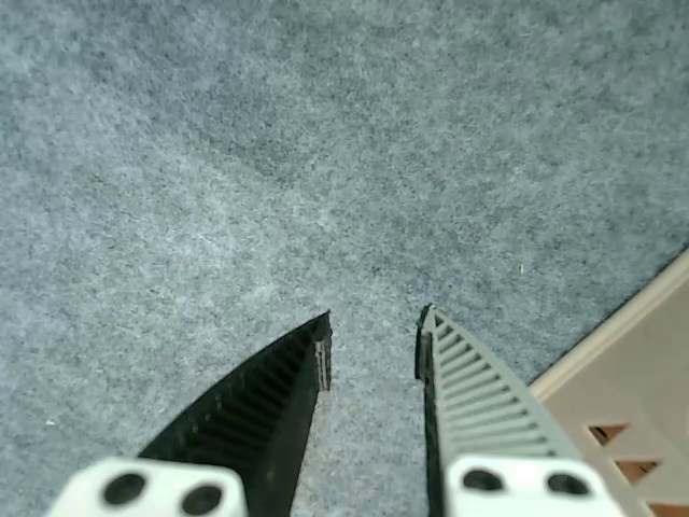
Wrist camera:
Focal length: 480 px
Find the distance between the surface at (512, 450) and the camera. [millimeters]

About 81 millimeters.

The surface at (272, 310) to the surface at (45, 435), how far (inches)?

approx 3.8 inches

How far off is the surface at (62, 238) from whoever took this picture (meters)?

It's about 0.154 meters away.

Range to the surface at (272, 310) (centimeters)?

Looks like 16.1 centimeters.

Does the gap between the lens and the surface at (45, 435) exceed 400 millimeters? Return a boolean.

False

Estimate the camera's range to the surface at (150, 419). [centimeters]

About 17.3 centimeters from the camera.

